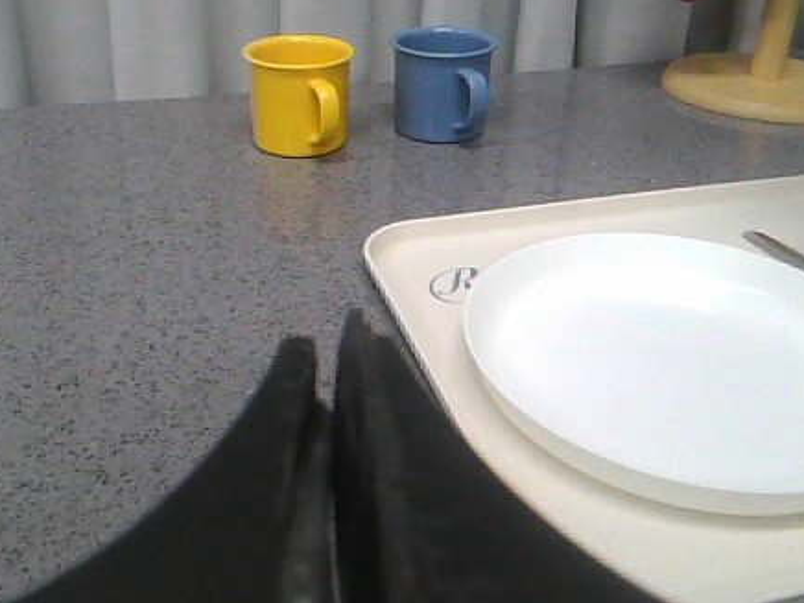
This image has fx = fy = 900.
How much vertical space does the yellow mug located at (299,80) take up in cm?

6.6 centimetres.

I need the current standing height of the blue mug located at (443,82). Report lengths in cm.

6.8 centimetres.

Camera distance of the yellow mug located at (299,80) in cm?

60.2 centimetres.

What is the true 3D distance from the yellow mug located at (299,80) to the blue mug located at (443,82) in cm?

10.3 centimetres.

